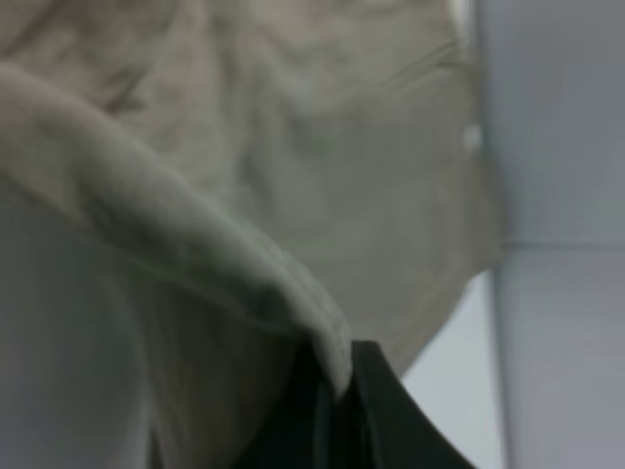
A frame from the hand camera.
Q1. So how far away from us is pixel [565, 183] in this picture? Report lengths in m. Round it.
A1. ~0.46 m.

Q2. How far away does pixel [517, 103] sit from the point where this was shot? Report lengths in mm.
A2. ~469 mm.

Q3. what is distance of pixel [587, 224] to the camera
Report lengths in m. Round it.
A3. ~0.45 m.

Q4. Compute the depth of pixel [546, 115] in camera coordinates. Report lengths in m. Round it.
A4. ~0.45 m.

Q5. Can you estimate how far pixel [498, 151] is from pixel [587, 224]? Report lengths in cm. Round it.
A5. ~9 cm.

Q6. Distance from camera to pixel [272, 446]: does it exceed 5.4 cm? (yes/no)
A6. Yes.

